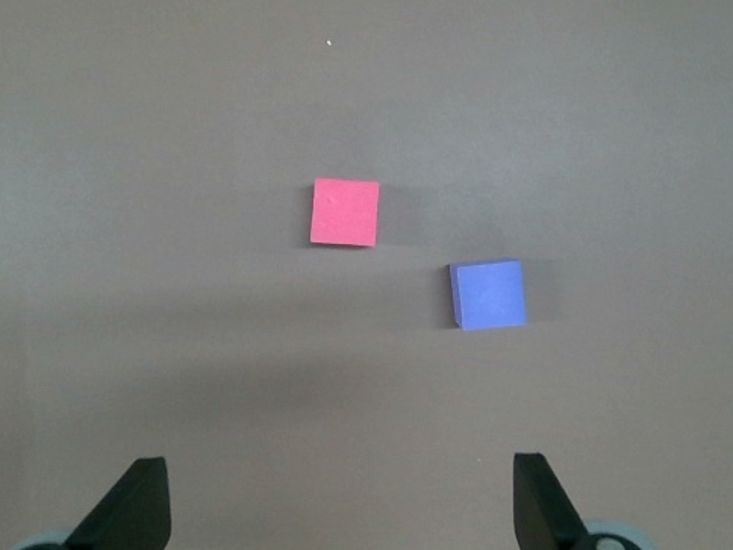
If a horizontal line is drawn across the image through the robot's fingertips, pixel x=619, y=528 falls below it.
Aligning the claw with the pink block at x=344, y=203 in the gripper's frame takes 0.7 inches left and 2.4 inches up.
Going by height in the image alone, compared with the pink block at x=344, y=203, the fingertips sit lower.
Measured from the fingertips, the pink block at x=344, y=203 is 15.2 inches away.
